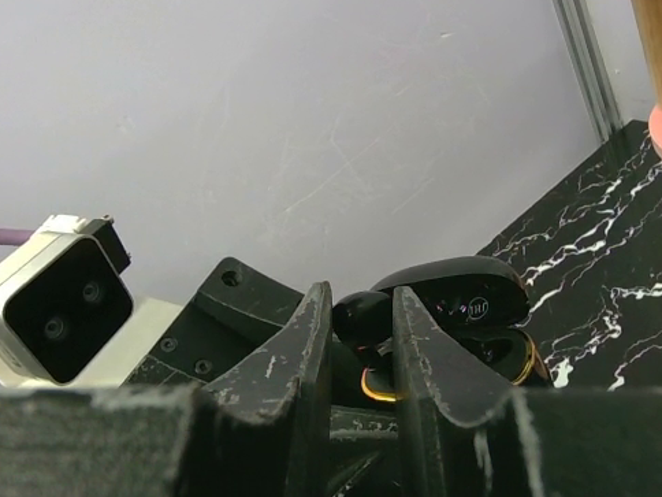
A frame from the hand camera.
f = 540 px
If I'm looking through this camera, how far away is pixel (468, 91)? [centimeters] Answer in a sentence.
Measured from the camera, pixel (468, 91) is 71.6 centimeters away.
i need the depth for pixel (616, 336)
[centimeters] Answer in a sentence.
From where the picture was taken, pixel (616, 336) is about 54.7 centimeters away.
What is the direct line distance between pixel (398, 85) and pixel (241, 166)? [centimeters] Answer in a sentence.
From pixel (398, 85) to pixel (241, 166) it is 22.5 centimeters.
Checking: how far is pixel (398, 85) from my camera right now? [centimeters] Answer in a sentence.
The depth of pixel (398, 85) is 67.8 centimeters.
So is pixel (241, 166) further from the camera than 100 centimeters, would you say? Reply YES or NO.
NO
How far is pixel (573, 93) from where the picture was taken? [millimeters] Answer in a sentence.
Pixel (573, 93) appears at a camera distance of 782 millimeters.
